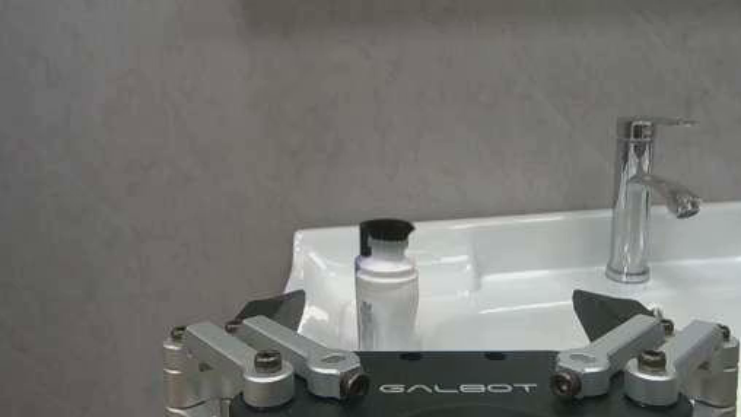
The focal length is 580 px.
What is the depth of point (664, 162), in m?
0.75
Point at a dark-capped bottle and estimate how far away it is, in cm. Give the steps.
Position in the image: (384, 289)
Opposite edges: (355, 284), (417, 284)
Size in the image = 417 - 355 = 62 px
Actual size ≈ 4.1 cm
Depth = focal length * actual size / size in the image = 580 * 4.1 / 62 = 38.4 cm
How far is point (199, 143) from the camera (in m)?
0.70
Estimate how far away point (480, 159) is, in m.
0.73
